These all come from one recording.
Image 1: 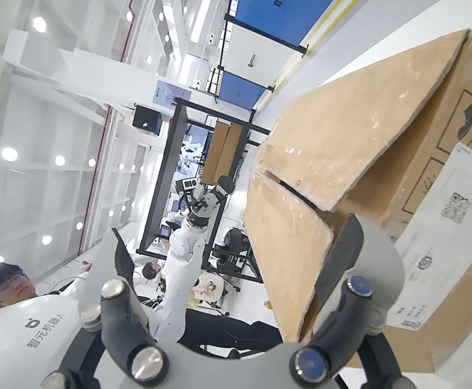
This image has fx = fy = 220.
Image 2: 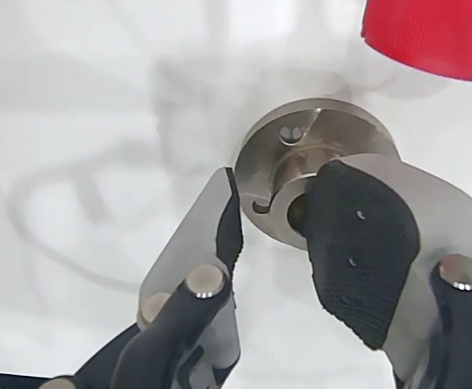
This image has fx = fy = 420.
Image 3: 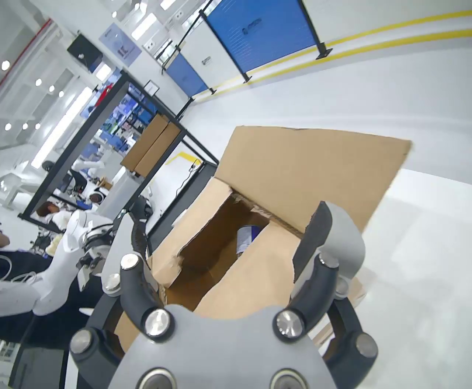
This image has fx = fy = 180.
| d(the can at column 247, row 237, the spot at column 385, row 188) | 26.0 centimeters |
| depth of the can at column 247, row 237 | 36.7 centimeters |
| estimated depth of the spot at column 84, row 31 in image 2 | 13.4 centimeters |
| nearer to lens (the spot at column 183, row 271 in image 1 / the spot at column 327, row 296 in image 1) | the spot at column 327, row 296 in image 1 |
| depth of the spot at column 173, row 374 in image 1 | 5.3 centimeters |
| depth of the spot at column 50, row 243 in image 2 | 19.3 centimeters |
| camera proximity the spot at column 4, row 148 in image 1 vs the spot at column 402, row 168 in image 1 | the spot at column 402, row 168 in image 1 |
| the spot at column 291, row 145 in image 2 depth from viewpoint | 12.8 centimeters |
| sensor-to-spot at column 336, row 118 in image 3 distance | 126.4 centimeters |
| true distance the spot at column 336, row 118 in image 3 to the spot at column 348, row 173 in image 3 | 140.6 centimeters |
